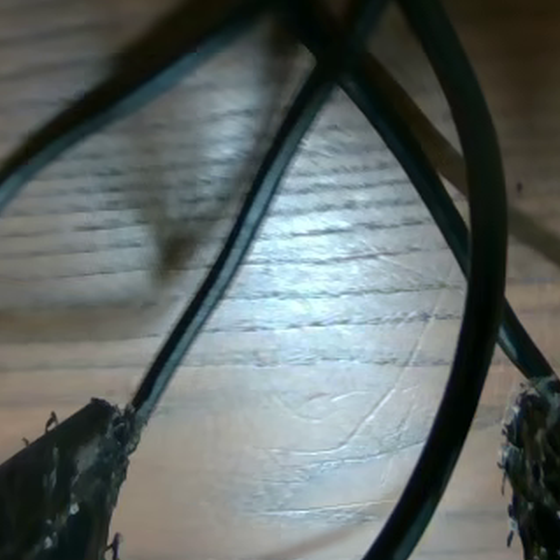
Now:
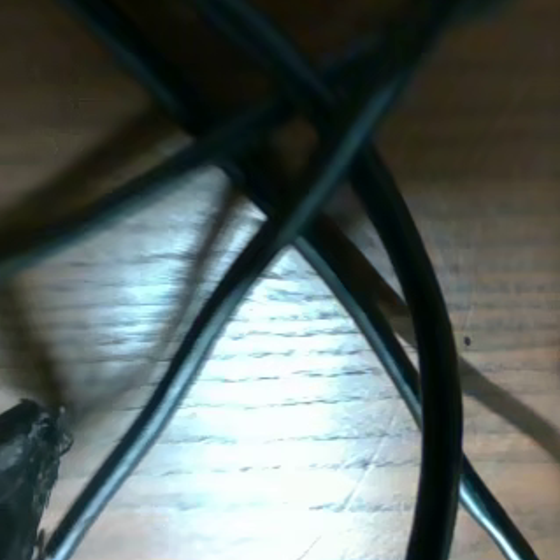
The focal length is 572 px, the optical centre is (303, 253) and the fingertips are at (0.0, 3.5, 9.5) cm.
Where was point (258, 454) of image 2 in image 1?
[327, 309]
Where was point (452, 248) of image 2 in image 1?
[504, 90]
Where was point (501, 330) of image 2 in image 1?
[553, 175]
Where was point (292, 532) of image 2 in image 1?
[360, 387]
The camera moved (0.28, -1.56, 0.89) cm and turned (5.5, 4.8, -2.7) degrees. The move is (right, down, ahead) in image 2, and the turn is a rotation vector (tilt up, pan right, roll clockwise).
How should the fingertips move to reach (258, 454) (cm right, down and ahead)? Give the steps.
In image 1: (327, 309)
Lens distortion: small
Without the rotation = (327, 309) rotated by (-5.5, -4.8, 2.7) degrees = (275, 365)
Disparity in y = 365 − 454 = -89 px
Pixels from centre = 365 − 253 = 112 px
Depth = (focal length × move down − pixels from centre × move ahead) ÷ disparity = (572 × (-1.56) − 112 × 0.89) ÷ (-89) = (-892.32 − 99.68) ÷ (-89) = -992 ÷ (-89) = 11.1 cm
Right of the camera = (x − centre x) × depth ÷ focal length = (258 − 303) × 11.1 ÷ 572 = -0.9 cm
Down from the camera = (y − centre y) × depth ÷ focal length = (454 − 253) × 11.1 ÷ 572 = 3.9 cm
Offset = (right, down, depth) − fingertips = (-0.9, 3.9, 11.1) − (0.0, 3.5, 9.5) = (-0.9, 0.4, 1.6) cm
Between the fingers? maybe
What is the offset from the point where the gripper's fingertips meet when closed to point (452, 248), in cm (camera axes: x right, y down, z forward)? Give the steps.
In image 1: (504, 90)
Lens distortion: small
Without the rotation = (504, 90) rotated by (-5.5, -4.8, 2.7) degrees = (454, 159)
Disparity in y = 159 − 248 = -89 px
Pixels from centre = 159 − 253 = -94 px
Depth = (focal length × move down − pixels from centre × move ahead) ÷ disparity = (572 × (-1.56) − (-94) × 0.89) ÷ (-89) = (-892.32 − (-83.66)) ÷ (-89) = -808.66 ÷ (-89) = 9.1 cm
Right of the camera = (x − centre x) × depth ÷ focal length = (452 − 303) × 9.1 ÷ 572 = 2.4 cm
Down from the camera = (y − centre y) × depth ÷ focal length = (248 − 253) × 9.1 ÷ 572 = -0.1 cm
Offset = (right, down, depth) − fingertips = (2.4, -0.1, 9.1) − (0.0, 3.5, 9.5) = (2.4, -3.6, -0.4) cm
Between the fingers? no
